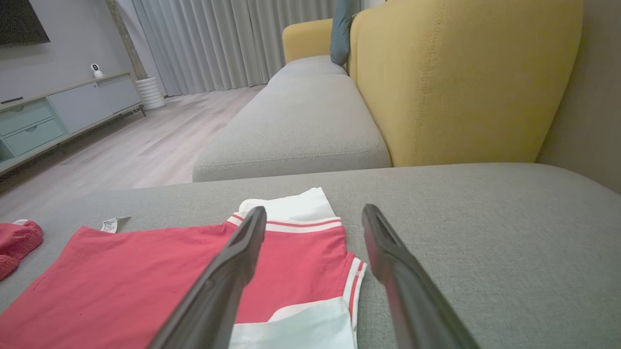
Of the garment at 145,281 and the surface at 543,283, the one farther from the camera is the garment at 145,281.
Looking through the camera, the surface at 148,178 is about 1.386 m away.
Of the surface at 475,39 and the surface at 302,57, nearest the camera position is the surface at 475,39.
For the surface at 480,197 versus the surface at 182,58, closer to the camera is the surface at 480,197.
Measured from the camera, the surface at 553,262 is 0.239 m away.
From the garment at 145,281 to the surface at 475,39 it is 0.624 m.
